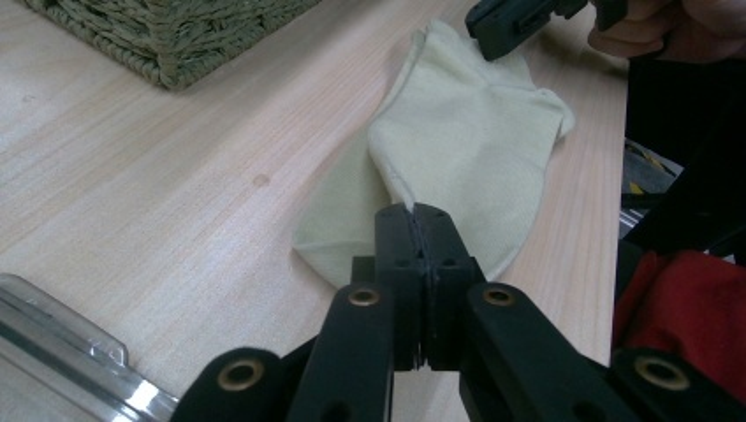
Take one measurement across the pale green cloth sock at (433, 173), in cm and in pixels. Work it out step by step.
Real size ≈ 8.1 cm
Edge pixels: (363, 129), (527, 232)
Size in the image = √((527 - 363)² + (232 - 129)²) = 194 px
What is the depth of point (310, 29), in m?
0.20
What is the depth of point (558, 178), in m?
0.20
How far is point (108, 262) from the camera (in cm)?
11.3
